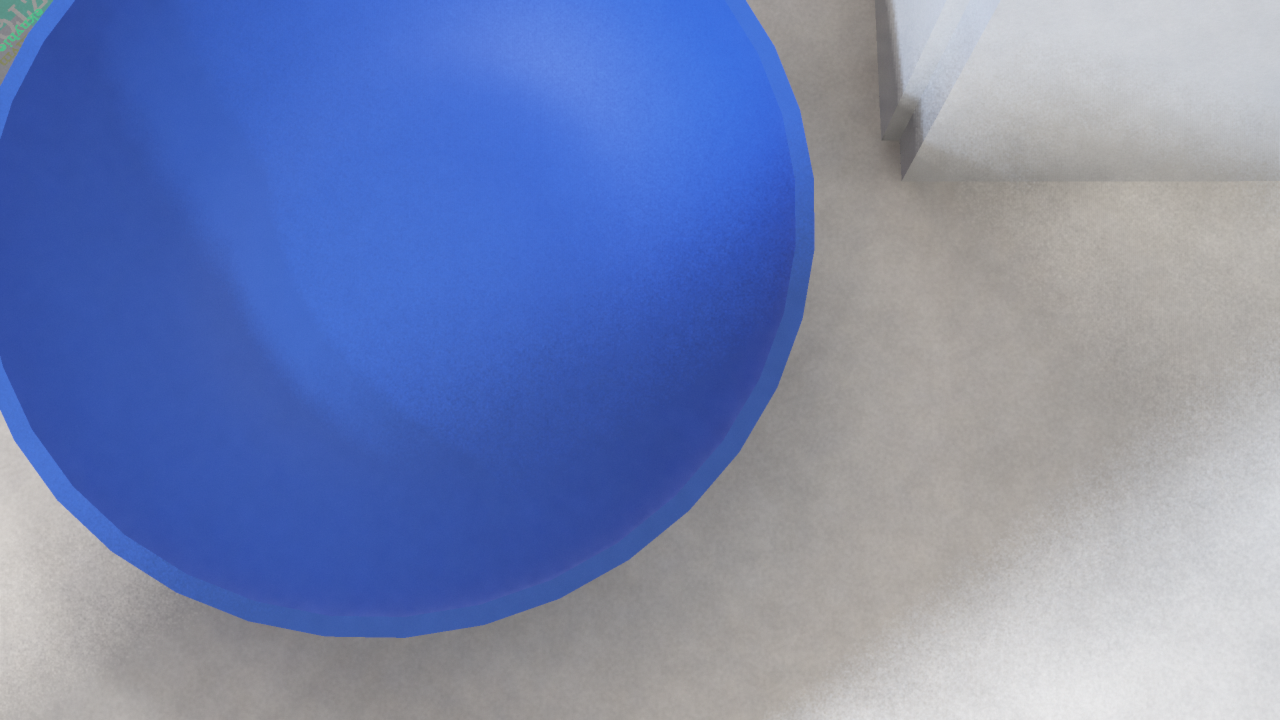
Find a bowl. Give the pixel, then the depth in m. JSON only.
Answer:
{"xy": [394, 289], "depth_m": 0.246}

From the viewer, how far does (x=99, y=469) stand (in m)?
0.212

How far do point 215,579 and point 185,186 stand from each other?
3.10 inches

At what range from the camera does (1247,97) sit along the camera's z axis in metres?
0.218

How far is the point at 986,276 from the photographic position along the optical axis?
9.88 inches

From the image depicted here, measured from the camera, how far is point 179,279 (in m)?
0.241

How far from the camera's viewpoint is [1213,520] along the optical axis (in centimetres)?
24.1

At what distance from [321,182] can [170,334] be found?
0.039 m

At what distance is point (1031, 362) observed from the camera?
9.74 inches

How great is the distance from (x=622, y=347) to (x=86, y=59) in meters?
0.103

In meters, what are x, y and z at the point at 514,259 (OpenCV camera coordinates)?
(-0.023, -0.018, 0.247)

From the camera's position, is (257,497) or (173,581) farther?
(257,497)

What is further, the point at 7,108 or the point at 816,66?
the point at 816,66

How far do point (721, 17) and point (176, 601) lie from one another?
0.138 metres

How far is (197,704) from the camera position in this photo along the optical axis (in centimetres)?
23.3

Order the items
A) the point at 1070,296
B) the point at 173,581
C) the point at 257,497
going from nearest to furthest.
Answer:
the point at 173,581
the point at 257,497
the point at 1070,296

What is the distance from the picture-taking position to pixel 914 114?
243 millimetres

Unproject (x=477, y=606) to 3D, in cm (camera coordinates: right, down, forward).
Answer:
(-2.4, 3.6, 19.8)
